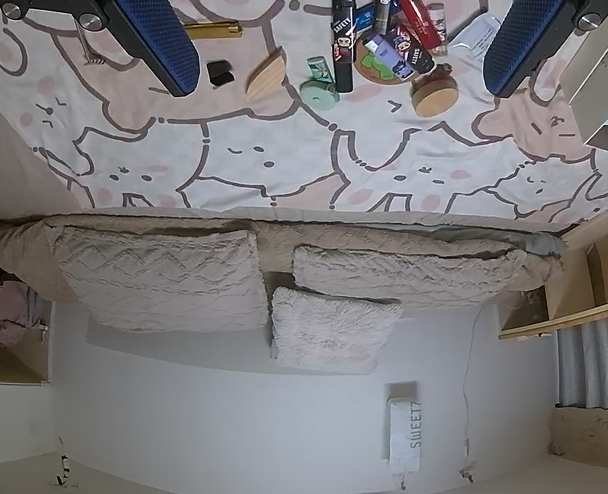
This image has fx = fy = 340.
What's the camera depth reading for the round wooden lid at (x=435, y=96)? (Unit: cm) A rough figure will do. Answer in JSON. {"answer_cm": 37}
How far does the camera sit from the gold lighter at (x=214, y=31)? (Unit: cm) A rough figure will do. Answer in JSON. {"answer_cm": 31}
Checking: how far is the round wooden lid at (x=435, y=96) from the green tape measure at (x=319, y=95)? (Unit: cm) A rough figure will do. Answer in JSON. {"answer_cm": 15}
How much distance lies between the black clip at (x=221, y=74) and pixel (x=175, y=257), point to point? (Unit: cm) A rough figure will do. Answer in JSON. {"answer_cm": 61}
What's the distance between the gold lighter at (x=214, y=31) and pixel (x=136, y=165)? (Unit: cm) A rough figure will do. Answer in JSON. {"answer_cm": 37}
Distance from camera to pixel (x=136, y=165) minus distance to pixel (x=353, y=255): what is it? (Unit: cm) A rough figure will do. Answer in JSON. {"answer_cm": -28}
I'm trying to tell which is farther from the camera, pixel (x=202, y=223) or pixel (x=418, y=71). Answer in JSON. {"answer": "pixel (x=202, y=223)"}
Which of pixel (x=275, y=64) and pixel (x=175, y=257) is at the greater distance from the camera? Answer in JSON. {"answer": "pixel (x=175, y=257)"}
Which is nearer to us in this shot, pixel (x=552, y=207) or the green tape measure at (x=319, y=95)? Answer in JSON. {"answer": "green tape measure at (x=319, y=95)"}
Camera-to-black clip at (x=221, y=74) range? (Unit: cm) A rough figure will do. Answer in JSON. {"answer_cm": 36}
